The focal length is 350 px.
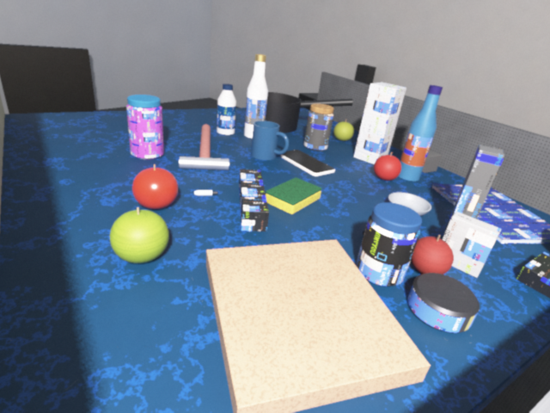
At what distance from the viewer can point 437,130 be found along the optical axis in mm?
1116

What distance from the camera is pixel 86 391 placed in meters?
0.334

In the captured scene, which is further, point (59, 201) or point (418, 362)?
point (59, 201)

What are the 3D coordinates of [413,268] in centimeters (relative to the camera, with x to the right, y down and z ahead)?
(22.5, 10.0, 56.4)

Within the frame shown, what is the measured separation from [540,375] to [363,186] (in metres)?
0.771

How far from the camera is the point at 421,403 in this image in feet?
1.171

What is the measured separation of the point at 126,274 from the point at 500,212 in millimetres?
763

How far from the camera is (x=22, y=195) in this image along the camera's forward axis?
0.628 m

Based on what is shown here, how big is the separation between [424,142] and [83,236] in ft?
2.482

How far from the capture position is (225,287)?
1.433ft

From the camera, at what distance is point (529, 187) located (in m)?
0.923

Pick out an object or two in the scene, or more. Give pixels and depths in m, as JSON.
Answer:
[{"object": "bottle", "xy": [256, 96], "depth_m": 1.004}, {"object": "phone", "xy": [307, 163], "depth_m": 0.906}, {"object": "box", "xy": [478, 181], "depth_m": 0.590}, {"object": "jar", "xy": [388, 243], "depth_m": 0.476}]

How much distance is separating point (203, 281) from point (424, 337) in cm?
29.5

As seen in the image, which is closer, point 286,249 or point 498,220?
point 286,249

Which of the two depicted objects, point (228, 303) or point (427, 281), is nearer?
point (228, 303)

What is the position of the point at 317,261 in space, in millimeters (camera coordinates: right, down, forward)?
(62, 79, 506)

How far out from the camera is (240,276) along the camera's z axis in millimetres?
458

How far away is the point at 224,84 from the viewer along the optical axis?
1017 millimetres
